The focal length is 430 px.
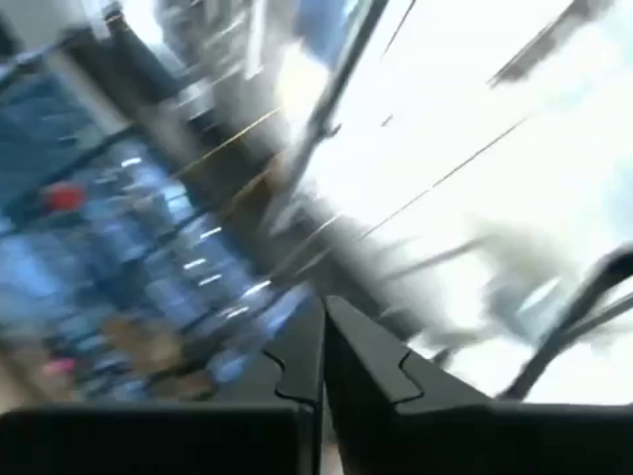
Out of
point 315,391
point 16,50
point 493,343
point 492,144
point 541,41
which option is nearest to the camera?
point 315,391

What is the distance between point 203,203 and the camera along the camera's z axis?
419.4 cm

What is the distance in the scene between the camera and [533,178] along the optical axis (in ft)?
6.131

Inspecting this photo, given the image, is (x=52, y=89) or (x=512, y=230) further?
(x=52, y=89)

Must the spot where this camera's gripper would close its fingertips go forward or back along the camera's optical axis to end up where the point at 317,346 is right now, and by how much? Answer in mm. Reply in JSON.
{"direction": "back", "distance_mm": 34}

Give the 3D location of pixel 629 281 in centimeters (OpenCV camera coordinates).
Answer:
(61.1, 8.7, 87.0)

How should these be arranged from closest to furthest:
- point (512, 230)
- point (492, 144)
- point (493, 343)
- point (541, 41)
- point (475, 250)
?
point (541, 41) → point (492, 144) → point (512, 230) → point (475, 250) → point (493, 343)

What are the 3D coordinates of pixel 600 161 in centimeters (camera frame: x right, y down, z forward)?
(102.9, -27.5, 161.4)

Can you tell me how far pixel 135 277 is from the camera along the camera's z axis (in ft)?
13.403

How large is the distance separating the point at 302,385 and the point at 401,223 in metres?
2.799

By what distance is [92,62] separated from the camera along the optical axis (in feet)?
13.601

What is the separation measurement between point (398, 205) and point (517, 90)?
112.9cm

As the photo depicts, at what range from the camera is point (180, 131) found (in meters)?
4.236

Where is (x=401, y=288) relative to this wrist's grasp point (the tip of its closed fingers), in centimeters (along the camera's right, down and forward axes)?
(63.9, 36.8, 320.0)

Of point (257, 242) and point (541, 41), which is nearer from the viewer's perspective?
point (541, 41)

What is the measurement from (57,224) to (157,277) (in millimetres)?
1153

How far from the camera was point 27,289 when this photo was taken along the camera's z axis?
12.910ft

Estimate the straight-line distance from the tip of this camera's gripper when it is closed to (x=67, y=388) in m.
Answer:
0.870

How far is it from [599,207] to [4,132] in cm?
487.9

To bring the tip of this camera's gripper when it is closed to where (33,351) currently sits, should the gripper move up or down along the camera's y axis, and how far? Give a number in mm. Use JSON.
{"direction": "down", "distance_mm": 195}

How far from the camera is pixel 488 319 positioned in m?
2.721

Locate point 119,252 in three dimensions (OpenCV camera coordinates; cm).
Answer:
(-196.1, 15.1, 410.9)

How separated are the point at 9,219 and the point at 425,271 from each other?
12.985ft

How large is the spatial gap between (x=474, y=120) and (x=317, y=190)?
162.9cm

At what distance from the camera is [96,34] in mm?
4163

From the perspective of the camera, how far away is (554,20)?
1420 millimetres

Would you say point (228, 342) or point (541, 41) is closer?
point (541, 41)
